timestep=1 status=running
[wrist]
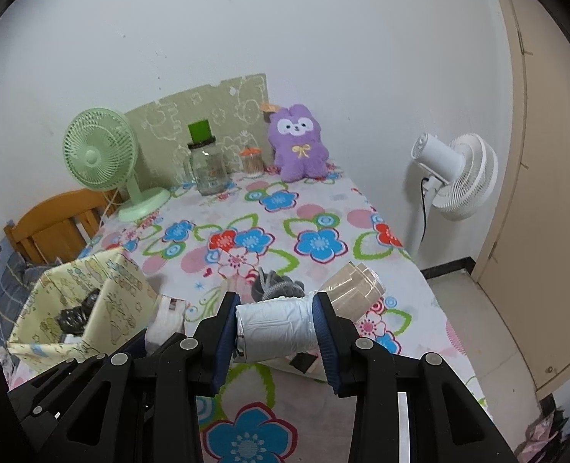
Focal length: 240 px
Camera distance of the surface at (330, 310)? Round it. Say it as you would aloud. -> ten centimetres
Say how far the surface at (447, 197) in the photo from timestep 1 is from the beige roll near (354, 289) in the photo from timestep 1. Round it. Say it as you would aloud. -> sixty-five centimetres
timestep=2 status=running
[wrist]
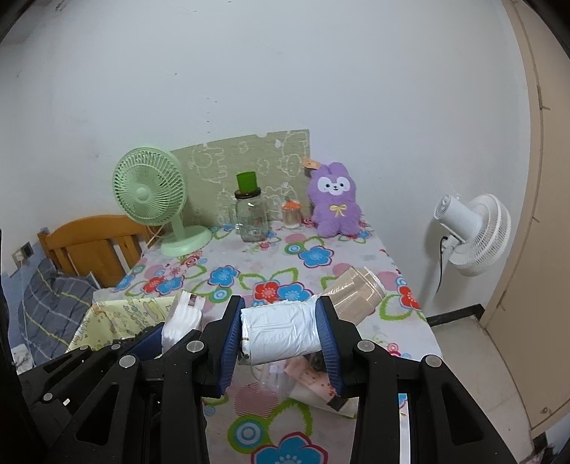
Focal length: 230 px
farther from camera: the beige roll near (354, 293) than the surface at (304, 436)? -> nope
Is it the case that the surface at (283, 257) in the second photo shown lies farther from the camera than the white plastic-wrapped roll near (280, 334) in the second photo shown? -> yep
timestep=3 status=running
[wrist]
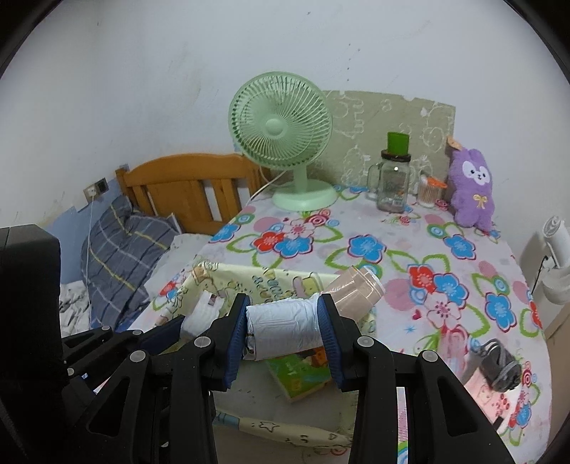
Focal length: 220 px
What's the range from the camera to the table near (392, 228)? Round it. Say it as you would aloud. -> forty-three centimetres
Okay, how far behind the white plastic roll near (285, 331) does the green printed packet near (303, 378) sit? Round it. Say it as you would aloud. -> eight centimetres
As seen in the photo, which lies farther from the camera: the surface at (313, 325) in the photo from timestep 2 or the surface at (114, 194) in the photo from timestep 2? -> the surface at (114, 194) in the photo from timestep 2
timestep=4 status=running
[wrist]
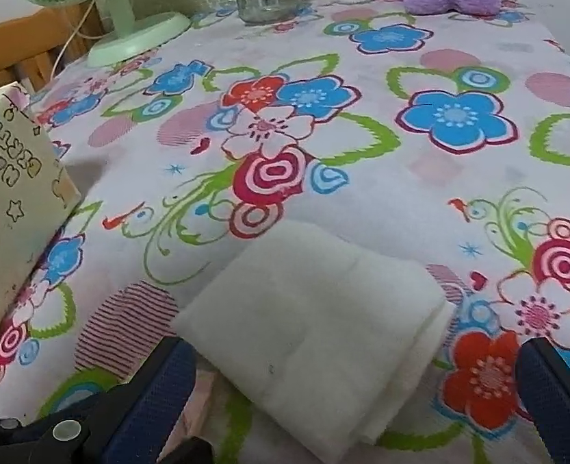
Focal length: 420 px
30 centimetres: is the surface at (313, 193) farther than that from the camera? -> nope
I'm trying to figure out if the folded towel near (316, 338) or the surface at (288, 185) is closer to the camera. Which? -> the folded towel near (316, 338)
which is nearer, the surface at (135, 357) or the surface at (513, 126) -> the surface at (135, 357)
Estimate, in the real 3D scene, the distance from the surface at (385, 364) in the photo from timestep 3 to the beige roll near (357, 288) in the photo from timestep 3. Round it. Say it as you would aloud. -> six centimetres
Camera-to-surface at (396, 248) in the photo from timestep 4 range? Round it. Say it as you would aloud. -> nineteen centimetres
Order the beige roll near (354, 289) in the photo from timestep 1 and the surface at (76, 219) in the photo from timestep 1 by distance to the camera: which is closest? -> the beige roll near (354, 289) in the photo from timestep 1
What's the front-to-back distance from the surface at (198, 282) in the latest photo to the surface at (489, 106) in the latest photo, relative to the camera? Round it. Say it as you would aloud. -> six centimetres
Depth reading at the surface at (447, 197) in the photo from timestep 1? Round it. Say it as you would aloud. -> fifty-seven centimetres
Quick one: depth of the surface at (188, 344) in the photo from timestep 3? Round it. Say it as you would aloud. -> eight centimetres
